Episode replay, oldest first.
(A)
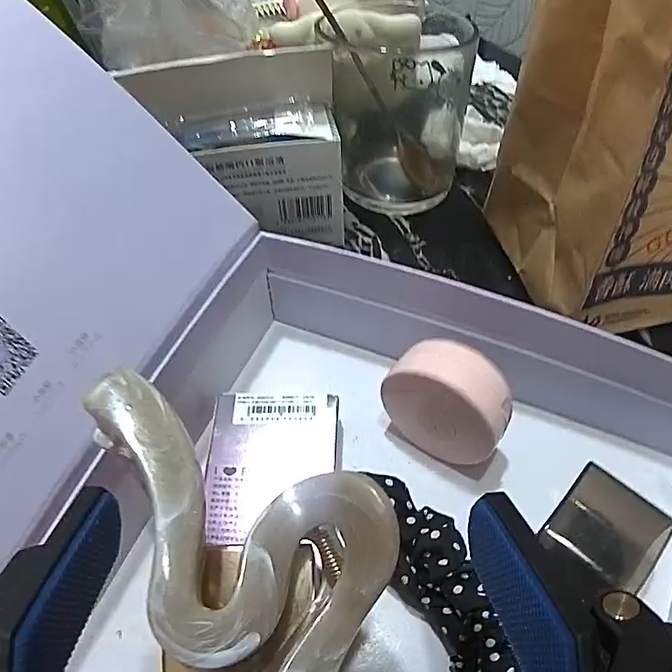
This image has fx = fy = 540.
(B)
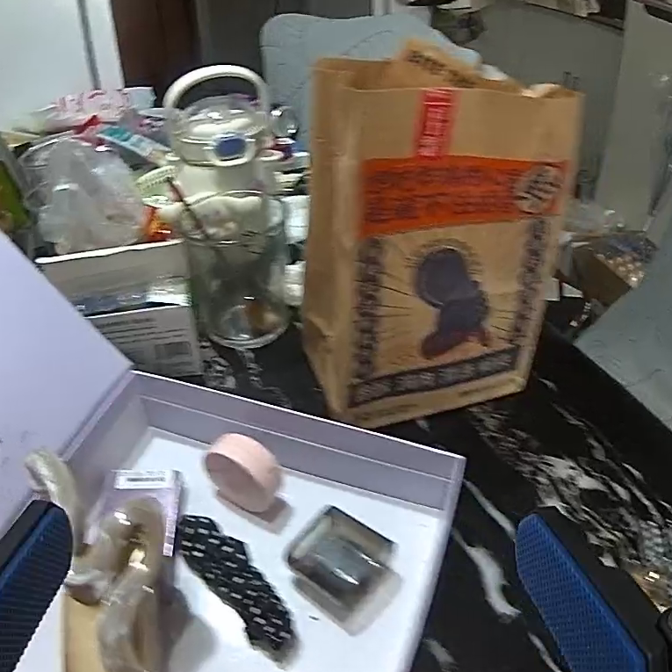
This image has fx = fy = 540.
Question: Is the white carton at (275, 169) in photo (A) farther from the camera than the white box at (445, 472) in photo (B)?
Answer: No.

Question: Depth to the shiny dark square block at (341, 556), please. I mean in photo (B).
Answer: 10.7 inches.

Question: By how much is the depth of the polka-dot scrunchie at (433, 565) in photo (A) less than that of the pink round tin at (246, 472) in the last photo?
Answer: 5.3 inches.

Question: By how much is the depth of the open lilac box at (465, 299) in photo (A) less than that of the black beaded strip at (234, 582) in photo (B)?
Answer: 2.9 inches.

